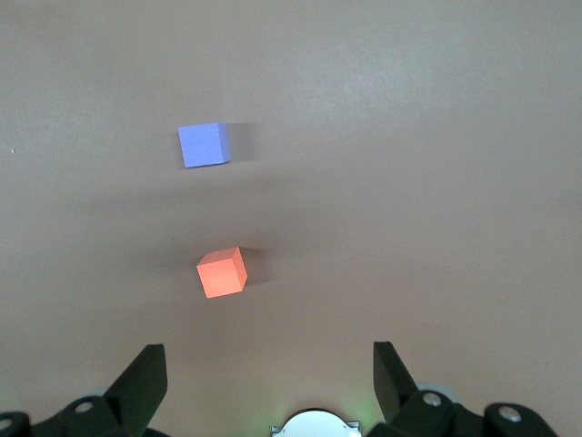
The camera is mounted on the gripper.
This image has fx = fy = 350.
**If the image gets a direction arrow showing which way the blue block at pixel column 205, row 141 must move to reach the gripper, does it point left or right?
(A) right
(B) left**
A

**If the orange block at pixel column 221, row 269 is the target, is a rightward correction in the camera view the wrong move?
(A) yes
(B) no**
A

